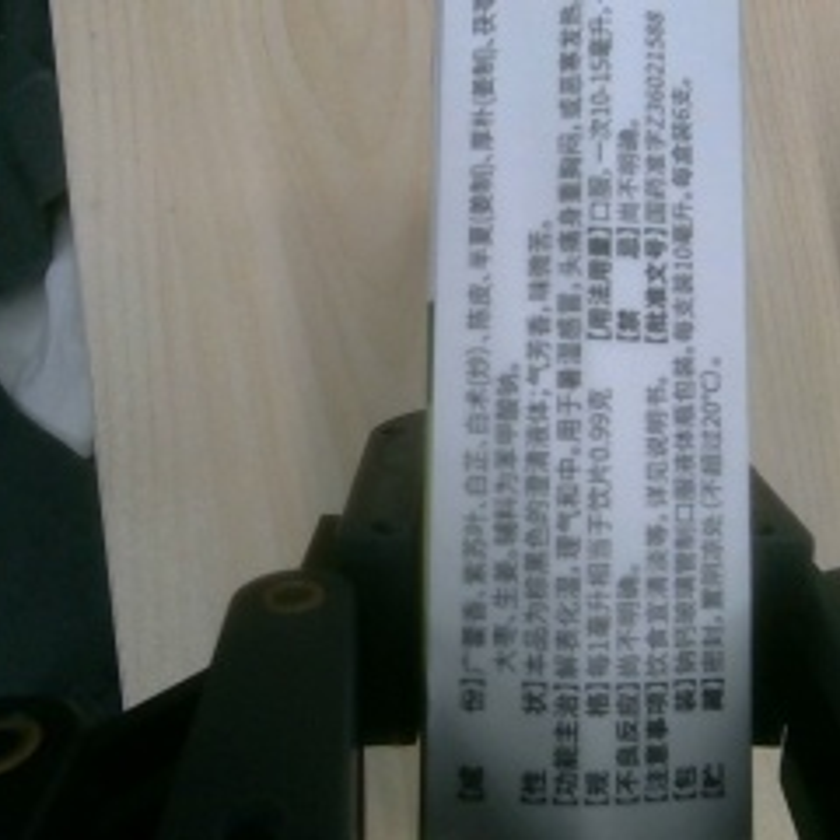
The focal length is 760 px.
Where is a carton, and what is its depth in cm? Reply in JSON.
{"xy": [586, 421], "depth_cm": 7.1}
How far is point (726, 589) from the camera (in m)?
0.072
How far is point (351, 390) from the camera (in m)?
0.154
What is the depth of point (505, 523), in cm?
7.1
